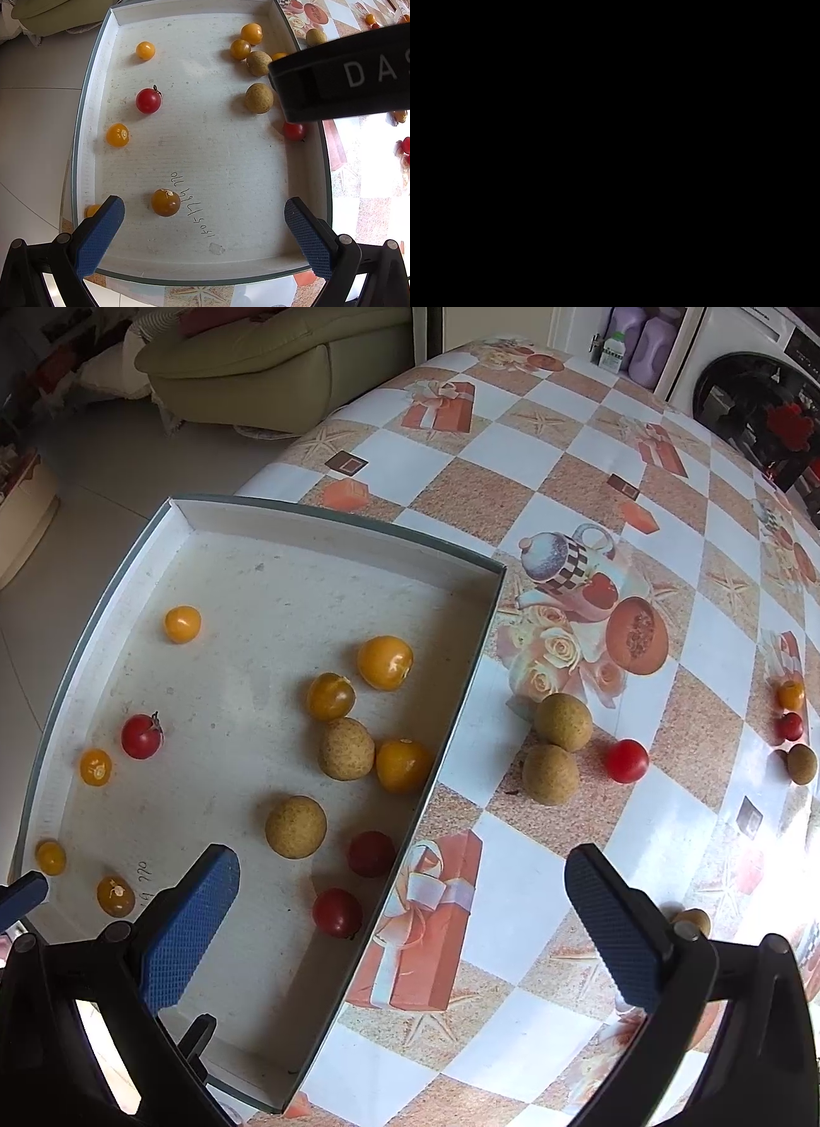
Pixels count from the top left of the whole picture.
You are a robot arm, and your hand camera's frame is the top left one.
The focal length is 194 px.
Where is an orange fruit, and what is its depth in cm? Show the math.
Position in the image: (165, 203)
Edge pixels: (151, 199), (180, 207)
Apparent span = √((180 − 151)² + (207 − 199)²) = 30 px
Physical span ≈ 2.3 cm
Distance = focal length × physical span / apparent span = 194 × 2.3 / 30 = 14.9 cm
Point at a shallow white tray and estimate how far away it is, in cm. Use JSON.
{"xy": [189, 260], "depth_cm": 14.4}
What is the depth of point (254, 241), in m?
0.146
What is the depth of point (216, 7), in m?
0.202
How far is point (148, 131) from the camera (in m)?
0.172
